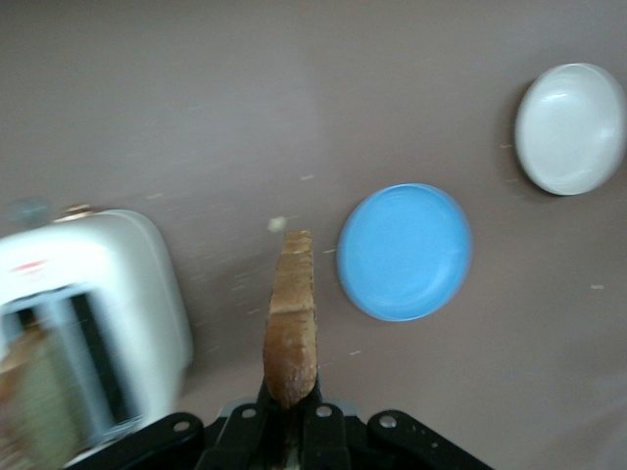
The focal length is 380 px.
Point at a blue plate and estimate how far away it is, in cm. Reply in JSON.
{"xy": [406, 244], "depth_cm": 55.9}
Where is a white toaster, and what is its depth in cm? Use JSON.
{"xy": [90, 278], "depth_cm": 32.2}
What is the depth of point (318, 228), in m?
0.53
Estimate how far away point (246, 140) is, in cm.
49.3
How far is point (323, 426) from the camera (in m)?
0.11
